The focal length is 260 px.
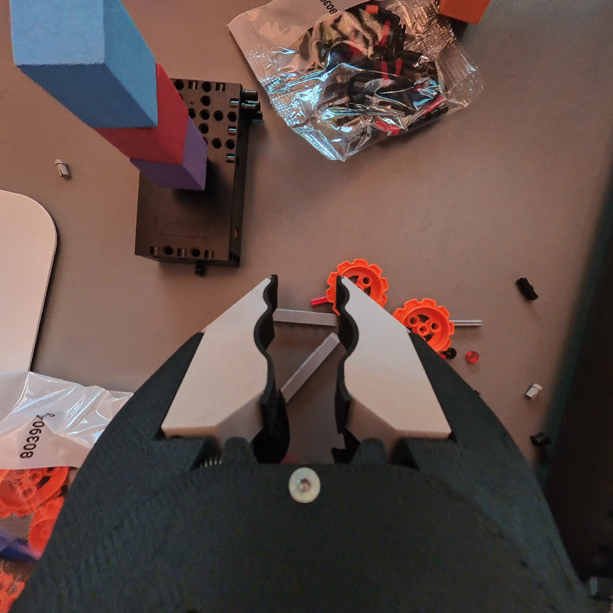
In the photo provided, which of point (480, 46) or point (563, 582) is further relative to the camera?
point (480, 46)

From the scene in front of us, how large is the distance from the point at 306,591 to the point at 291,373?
14.0cm

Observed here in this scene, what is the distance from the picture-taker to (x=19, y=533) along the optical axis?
0.155 meters

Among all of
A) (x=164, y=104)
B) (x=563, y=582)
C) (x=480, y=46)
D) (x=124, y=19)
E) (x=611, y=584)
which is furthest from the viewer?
(x=480, y=46)

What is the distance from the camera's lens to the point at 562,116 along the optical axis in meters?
0.174

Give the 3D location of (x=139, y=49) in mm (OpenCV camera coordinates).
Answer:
(-54, -83, 83)

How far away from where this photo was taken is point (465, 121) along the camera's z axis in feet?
0.572

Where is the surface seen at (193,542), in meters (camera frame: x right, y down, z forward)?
(-0.019, 0.039, 0.042)

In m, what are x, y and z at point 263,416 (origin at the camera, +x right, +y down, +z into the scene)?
(-0.012, 0.031, 0.073)

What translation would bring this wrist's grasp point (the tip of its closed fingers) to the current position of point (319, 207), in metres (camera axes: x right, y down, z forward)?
(0.009, -0.052, 0.024)

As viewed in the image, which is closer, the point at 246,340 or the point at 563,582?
the point at 563,582

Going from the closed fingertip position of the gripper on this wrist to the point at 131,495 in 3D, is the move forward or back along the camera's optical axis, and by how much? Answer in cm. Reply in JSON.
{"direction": "back", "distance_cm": 10.0}

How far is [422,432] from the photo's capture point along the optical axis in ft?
0.203

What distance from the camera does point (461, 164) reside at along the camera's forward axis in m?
0.175

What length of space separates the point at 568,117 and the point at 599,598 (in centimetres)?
28.8

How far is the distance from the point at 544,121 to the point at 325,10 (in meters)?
0.162

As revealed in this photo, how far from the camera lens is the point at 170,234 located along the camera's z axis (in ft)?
0.497

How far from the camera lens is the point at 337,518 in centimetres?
4.5

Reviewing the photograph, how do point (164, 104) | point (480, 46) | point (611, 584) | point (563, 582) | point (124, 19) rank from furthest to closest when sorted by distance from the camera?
1. point (480, 46)
2. point (611, 584)
3. point (164, 104)
4. point (124, 19)
5. point (563, 582)

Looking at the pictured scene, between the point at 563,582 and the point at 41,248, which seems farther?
the point at 41,248

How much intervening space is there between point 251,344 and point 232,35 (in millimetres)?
215

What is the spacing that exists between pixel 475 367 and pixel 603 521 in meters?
0.107

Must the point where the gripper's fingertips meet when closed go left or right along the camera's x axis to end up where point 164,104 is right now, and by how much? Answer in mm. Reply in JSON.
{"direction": "left", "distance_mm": 55}

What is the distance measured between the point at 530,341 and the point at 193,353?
212 mm

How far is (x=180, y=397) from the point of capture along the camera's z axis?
70 millimetres

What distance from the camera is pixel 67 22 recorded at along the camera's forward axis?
6.9 centimetres

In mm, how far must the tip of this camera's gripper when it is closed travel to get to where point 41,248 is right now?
181
